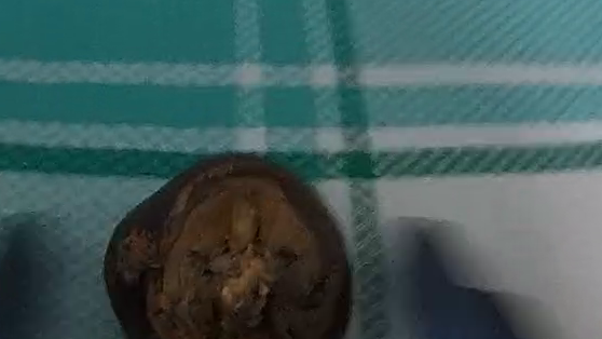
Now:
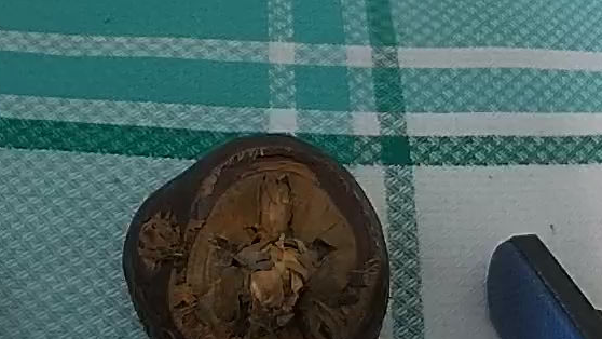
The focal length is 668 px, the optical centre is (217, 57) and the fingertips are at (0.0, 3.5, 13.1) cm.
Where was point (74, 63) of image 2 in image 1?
[53, 88]
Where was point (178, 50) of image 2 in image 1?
[150, 75]
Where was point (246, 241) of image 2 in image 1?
[217, 251]
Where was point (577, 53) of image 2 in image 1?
[535, 67]
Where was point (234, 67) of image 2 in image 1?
[204, 90]
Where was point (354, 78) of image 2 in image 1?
[319, 96]
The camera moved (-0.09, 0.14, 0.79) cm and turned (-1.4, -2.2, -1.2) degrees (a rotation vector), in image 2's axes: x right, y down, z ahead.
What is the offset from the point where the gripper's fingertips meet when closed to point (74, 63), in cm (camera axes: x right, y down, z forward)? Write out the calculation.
In image 1: (53, 88)
Lens distortion: small
With the camera's turn undone = (53, 88) rotated by (1.4, 2.2, 1.2) degrees = (80, 68)
Disparity in x = 80 - 74 = 6 px, too small to triangulate
Estimated depth ≈ 14.1 cm
Right of the camera = (x - centre x) · depth / focal length = (74 - 217) · 14.1 / 668 = -3.0 cm
Down from the camera = (y - centre y) · depth / focal length = (63 - 57) · 14.1 / 668 = 0.1 cm
From the fingertips = (right, down, depth) - fingertips = (-3.0, 0.1, 14.1) - (0.0, 3.5, 13.1) = (-3.0, -3.4, 1.0) cm
Is that point where the fingertips would close? no
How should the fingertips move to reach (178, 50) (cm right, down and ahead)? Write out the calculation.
In image 1: (150, 75)
Lens distortion: small
With the camera's turn undone = (150, 75) rotated by (1.4, 2.2, 1.2) degrees = (176, 58)
Disparity in y = 58 - 50 = 8 px, too small to triangulate
Estimated depth ≈ 14.3 cm
Right of the camera = (x - centre x) · depth / focal length = (178 - 217) · 14.3 / 668 = -0.8 cm
Down from the camera = (y - centre y) · depth / focal length = (50 - 57) · 14.3 / 668 = -0.1 cm
From the fingertips = (right, down, depth) - fingertips = (-0.8, -0.1, 14.3) - (0.0, 3.5, 13.1) = (-0.8, -3.6, 1.2) cm
Is that point where the fingertips would close? no
